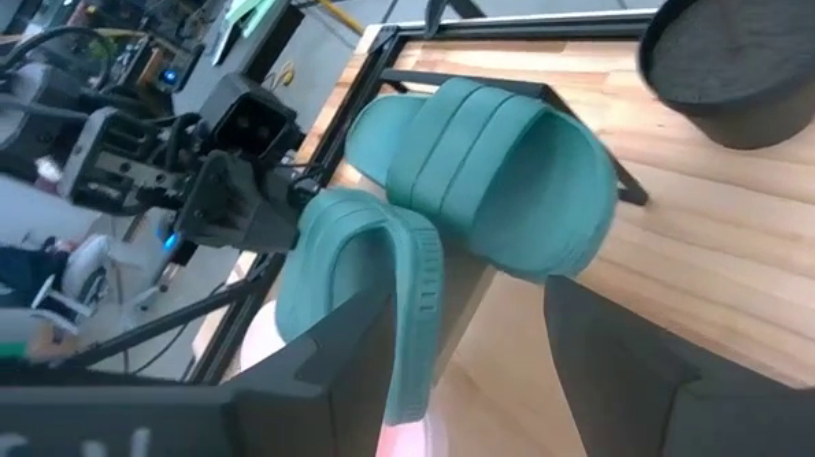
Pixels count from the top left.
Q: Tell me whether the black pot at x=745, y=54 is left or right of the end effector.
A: Pretty sure it's right.
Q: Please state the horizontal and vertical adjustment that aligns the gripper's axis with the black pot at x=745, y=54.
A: Move 20.0 cm right and 5.4 cm up.
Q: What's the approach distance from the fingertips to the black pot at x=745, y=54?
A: 22.1 cm or so.
